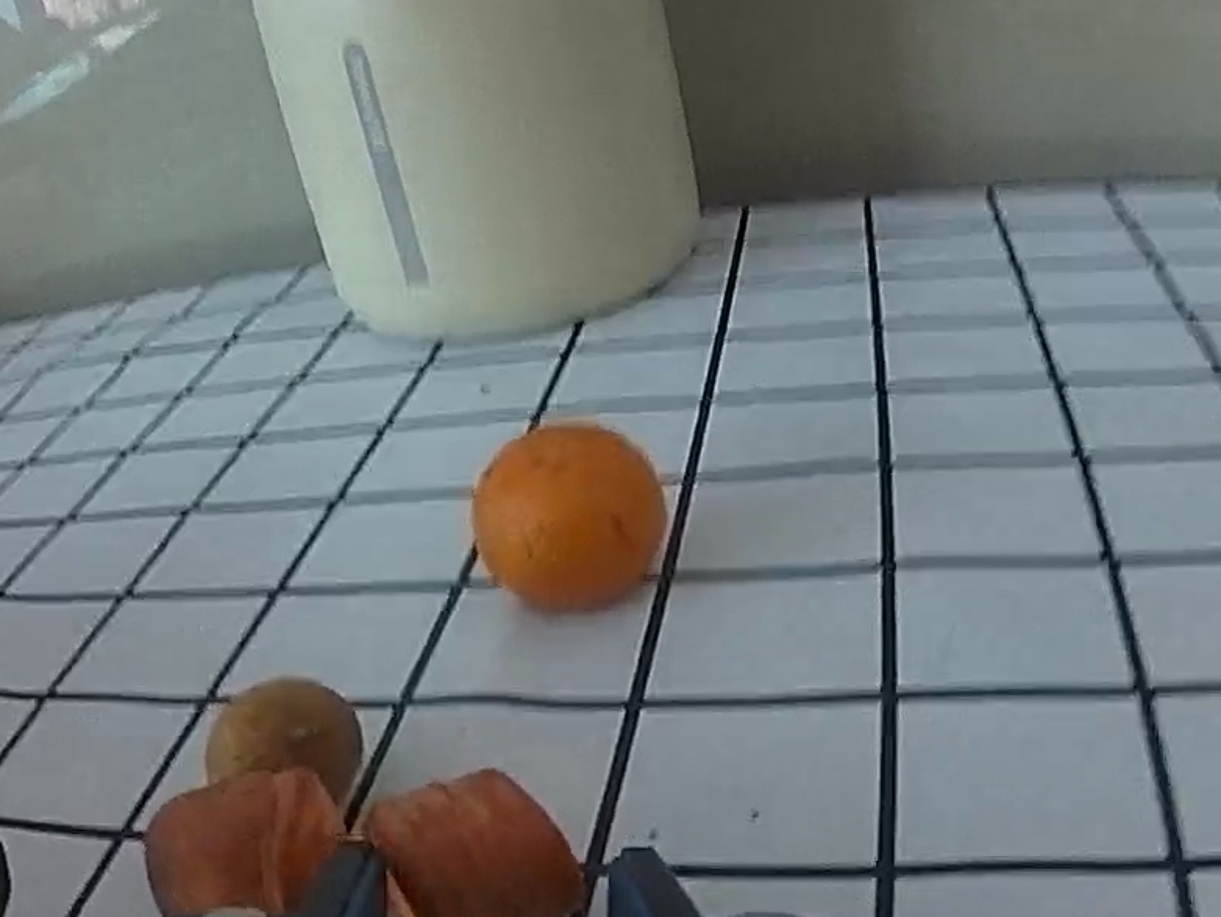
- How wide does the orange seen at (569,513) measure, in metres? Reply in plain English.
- About 0.038 m across.
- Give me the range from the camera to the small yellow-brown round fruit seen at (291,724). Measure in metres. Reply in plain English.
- Close to 0.196 m.
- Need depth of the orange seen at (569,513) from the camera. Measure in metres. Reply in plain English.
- Close to 0.226 m.
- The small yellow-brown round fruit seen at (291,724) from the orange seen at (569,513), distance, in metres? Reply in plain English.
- The distance is about 0.069 m.
